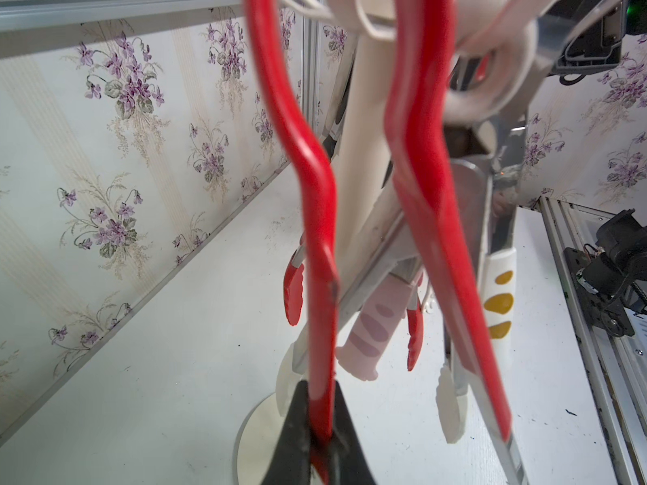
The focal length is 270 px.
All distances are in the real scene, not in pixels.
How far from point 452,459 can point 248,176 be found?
0.661 meters

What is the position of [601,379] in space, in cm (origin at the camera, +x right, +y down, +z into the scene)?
(43.5, 20.1, 43.4)

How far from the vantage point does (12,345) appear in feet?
1.091

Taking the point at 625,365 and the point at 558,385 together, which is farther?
the point at 625,365

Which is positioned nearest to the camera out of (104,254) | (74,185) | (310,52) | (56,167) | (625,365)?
(56,167)

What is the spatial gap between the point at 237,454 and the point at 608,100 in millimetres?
990

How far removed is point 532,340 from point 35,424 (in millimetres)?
734

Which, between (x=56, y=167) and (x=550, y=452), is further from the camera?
(x=550, y=452)

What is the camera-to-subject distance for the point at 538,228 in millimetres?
693

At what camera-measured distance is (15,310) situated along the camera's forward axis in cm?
32.6

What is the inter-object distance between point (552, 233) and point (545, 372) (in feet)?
1.291

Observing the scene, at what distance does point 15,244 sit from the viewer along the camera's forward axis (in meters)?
0.311

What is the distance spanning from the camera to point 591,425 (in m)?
0.390

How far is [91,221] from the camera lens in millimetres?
384

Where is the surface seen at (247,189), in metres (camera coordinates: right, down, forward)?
(-0.202, -0.133, 0.719)

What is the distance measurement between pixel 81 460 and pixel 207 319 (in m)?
0.203

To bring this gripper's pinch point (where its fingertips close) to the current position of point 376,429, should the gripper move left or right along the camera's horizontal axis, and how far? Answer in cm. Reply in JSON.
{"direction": "right", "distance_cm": 7.1}

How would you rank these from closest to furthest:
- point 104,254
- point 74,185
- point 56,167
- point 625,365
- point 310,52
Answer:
point 56,167 < point 74,185 < point 104,254 < point 625,365 < point 310,52

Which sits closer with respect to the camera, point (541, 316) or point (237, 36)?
point (541, 316)

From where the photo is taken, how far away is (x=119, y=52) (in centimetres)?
36.2

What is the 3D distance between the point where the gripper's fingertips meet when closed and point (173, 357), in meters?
0.399

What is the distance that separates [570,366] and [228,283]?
59.0 centimetres

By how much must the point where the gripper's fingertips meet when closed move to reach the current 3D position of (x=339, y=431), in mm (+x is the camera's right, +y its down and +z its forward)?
(5, -4, -26)

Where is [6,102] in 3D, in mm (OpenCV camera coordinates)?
(-330, -137, 275)

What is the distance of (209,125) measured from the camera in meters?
0.543

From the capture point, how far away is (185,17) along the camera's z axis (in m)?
0.433

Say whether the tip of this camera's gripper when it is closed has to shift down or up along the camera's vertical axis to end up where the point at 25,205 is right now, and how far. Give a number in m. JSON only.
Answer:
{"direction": "up", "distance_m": 0.090}
